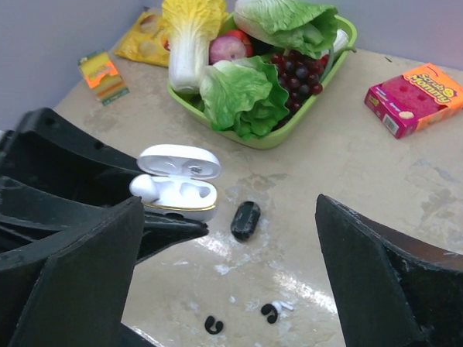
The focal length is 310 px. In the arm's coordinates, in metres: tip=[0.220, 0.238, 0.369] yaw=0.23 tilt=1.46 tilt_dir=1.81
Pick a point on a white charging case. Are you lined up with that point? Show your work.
White charging case: at (181, 168)
Going straight down, the gripper lands at: (267, 308)
Offset right in the picture ≈ -0.036 m
Offset up in the picture ≈ 0.041 m
Picture right, in the arm's axes = (cos(yaw), sin(yaw)) = (cos(0.23), sin(0.23)) = (0.974, 0.228)
Picture up, in the arm's axes = (-sin(yaw), cos(yaw)) = (-0.228, 0.974)
Move = offset right × picture right + offset up × picture up = -0.036 × (0.974, 0.228) + 0.041 × (-0.228, 0.974) = (-0.044, 0.032) m
Target = tip + move = (0.220, 0.238) + (-0.044, 0.032) = (0.176, 0.270) m
Distance to move = √((-0.044)² + 0.032²) = 0.054 m
Lined up (within 0.02 m)? 0.054 ≥ 0.02, so no
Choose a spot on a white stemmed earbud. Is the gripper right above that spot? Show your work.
White stemmed earbud: at (143, 187)
Going straight down, the gripper lands at: (267, 308)
Offset right in the picture ≈ -0.056 m
Offset up in the picture ≈ 0.024 m
Picture right, in the arm's axes = (cos(yaw), sin(yaw)) = (cos(0.23), sin(0.23)) = (0.974, 0.228)
Picture up, in the arm's axes = (-sin(yaw), cos(yaw)) = (-0.228, 0.974)
Move = offset right × picture right + offset up × picture up = -0.056 × (0.974, 0.228) + 0.024 × (-0.228, 0.974) = (-0.060, 0.011) m
Target = tip + move = (0.220, 0.238) + (-0.060, 0.011) = (0.160, 0.249) m
Distance to move = √((-0.060)² + 0.011²) = 0.061 m
Lined up (within 0.02 m)? 0.061 ≥ 0.02, so no
